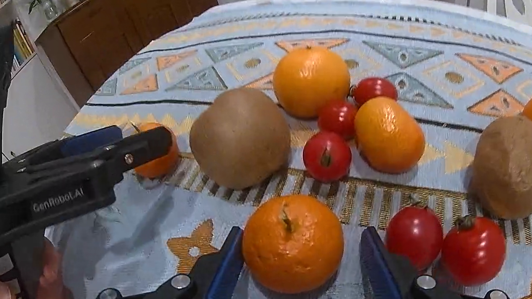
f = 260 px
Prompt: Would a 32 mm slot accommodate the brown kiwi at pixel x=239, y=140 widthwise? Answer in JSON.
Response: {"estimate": false}

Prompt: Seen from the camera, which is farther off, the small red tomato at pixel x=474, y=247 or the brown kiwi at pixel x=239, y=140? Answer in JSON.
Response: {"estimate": "brown kiwi"}

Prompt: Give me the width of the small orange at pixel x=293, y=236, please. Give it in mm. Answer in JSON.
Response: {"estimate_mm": 42}

